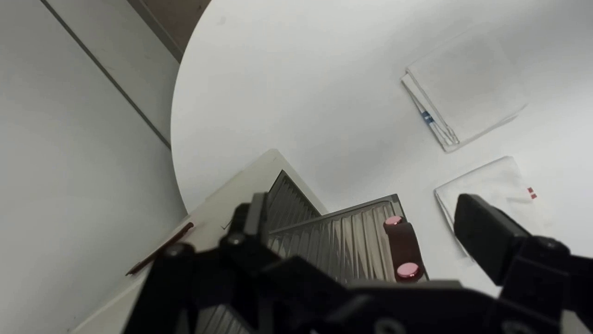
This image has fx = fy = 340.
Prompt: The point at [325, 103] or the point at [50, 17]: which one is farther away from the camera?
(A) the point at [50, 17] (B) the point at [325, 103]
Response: A

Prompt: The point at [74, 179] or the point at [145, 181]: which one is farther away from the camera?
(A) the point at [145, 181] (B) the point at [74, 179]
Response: A

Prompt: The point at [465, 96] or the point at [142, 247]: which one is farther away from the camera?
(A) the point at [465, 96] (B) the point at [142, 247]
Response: B

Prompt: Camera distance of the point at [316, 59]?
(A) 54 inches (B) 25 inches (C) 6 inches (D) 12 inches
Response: B

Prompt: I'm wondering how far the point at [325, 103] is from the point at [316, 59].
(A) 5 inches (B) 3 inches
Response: B

